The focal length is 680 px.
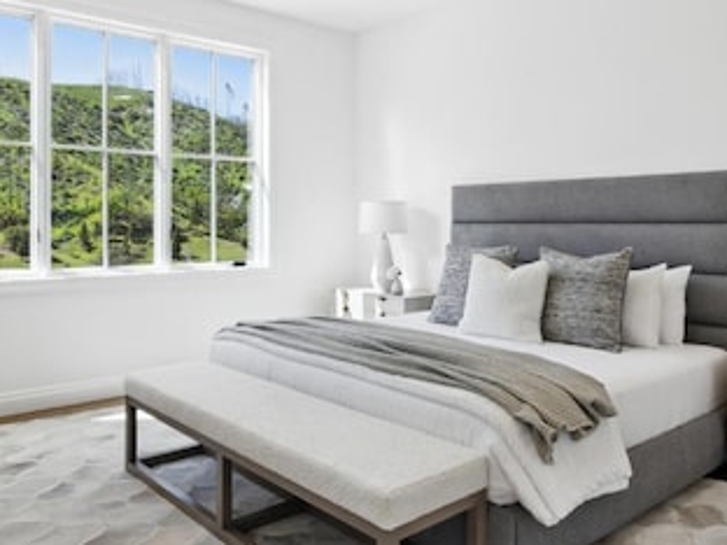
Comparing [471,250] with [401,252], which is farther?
[401,252]

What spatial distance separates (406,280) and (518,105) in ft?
5.05

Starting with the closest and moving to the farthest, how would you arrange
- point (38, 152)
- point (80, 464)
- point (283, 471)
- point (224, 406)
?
point (283, 471), point (224, 406), point (80, 464), point (38, 152)

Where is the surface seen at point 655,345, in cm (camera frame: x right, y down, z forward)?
(138, 34, 335)

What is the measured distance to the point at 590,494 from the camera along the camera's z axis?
2263 mm

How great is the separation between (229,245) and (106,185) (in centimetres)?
104

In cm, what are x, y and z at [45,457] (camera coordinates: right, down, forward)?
(-151, 87, 321)

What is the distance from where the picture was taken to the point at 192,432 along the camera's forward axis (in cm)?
260

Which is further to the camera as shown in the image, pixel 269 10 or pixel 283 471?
pixel 269 10

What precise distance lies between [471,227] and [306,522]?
2.48m

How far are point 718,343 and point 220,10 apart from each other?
3733 mm

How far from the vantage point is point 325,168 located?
543 cm

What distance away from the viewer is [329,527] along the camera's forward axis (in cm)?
259

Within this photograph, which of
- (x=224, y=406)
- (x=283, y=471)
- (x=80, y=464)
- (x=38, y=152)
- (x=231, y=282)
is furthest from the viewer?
(x=231, y=282)

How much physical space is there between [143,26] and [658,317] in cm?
353

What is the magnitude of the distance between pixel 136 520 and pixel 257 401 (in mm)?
643

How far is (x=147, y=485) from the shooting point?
2920 mm

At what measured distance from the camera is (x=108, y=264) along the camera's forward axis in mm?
4349

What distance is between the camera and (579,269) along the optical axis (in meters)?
3.47

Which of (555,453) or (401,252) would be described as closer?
(555,453)

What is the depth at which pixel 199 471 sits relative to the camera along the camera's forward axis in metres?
3.09

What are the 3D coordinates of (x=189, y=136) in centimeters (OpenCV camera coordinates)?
(-123, -97, 473)

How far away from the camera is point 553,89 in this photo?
13.8ft
